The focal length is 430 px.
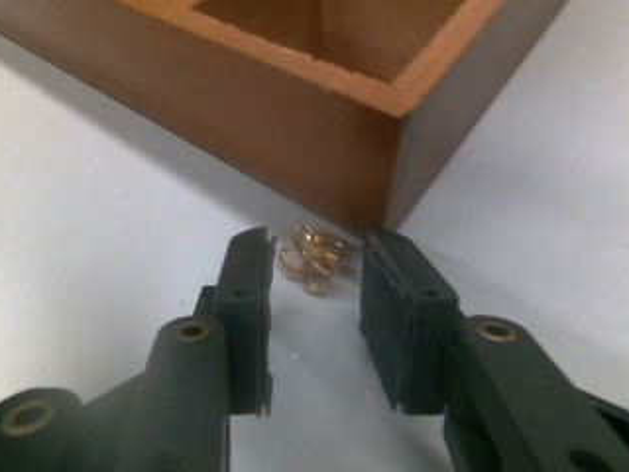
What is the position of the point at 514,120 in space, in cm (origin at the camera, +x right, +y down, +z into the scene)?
(6.5, -3.8, 14.4)

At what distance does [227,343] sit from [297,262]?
54 mm

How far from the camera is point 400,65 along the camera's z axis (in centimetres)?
14.6

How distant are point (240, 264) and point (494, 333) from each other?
0.045 metres

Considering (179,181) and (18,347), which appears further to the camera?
(179,181)

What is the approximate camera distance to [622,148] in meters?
0.136

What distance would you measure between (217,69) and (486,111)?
0.301 ft

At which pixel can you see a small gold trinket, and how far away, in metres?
(311, 262), 0.119 metres

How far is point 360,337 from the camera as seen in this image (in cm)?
10.9

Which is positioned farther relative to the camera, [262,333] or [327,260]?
[327,260]

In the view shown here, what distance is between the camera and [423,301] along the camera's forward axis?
0.223 ft

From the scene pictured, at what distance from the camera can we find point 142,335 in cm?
11.3

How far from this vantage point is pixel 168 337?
66mm

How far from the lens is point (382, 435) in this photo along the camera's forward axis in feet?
0.321

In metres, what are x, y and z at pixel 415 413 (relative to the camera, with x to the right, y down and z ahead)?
(0.017, 0.030, 0.074)

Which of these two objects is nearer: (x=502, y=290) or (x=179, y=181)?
(x=502, y=290)

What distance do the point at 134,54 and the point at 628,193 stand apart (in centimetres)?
14.8

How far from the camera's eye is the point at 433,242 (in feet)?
0.403
